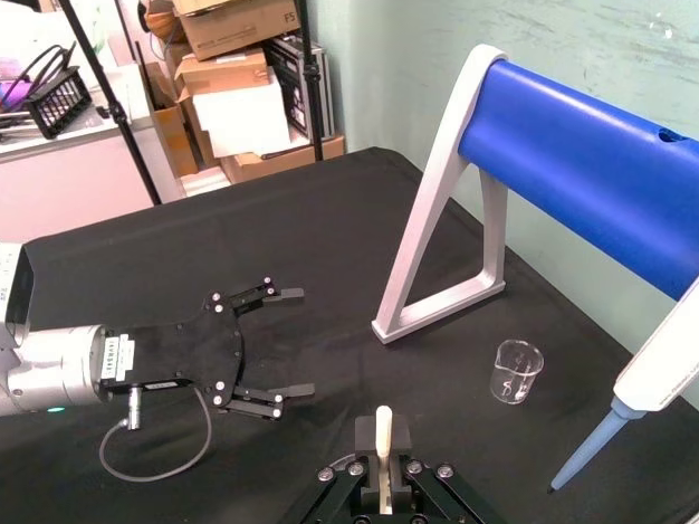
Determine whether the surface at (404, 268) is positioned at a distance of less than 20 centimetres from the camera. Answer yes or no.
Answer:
no
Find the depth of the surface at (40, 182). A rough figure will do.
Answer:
roughly 103 centimetres
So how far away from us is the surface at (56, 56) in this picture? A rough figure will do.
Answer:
roughly 96 centimetres
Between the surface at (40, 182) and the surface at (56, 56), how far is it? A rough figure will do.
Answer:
roughly 28 centimetres
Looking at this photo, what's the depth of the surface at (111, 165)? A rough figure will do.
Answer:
roughly 107 centimetres
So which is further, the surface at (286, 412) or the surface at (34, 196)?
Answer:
the surface at (34, 196)
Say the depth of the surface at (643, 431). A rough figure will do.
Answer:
roughly 38 centimetres
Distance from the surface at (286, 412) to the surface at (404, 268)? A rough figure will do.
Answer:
roughly 17 centimetres
